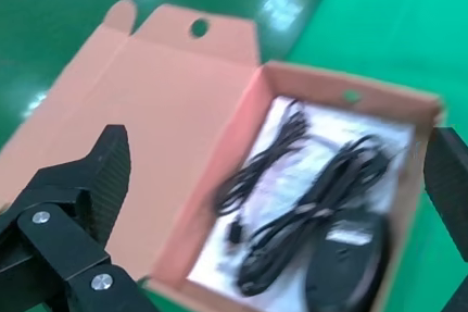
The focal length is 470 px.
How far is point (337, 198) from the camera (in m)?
0.40
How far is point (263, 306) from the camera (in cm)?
38.5
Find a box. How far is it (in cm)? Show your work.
Location: (175, 82)
Edge pixels: (156, 292), (255, 33)
Size in the image = √((255 - 156)² + (292 - 33)²) = 277 px
Physical size ≈ 26.1 cm
Distance from the camera = focal length × physical size / size in the image = 470 × 26.1 / 277 = 44.3 cm
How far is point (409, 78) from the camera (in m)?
0.46
